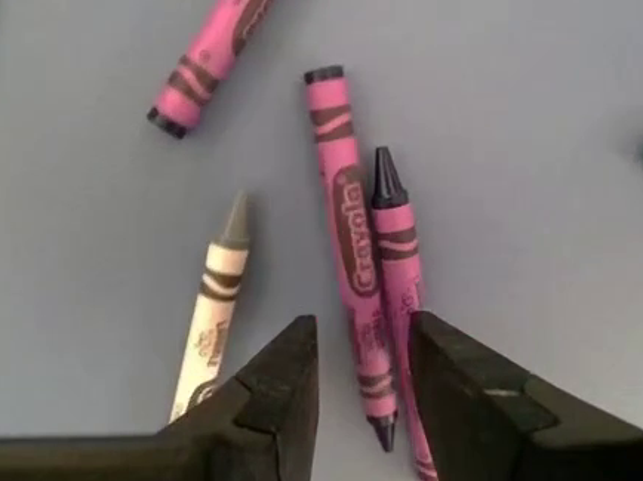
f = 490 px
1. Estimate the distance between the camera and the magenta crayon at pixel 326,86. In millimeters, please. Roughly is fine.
Approx. 96mm
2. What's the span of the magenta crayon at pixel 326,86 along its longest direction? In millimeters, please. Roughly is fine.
Approx. 91mm
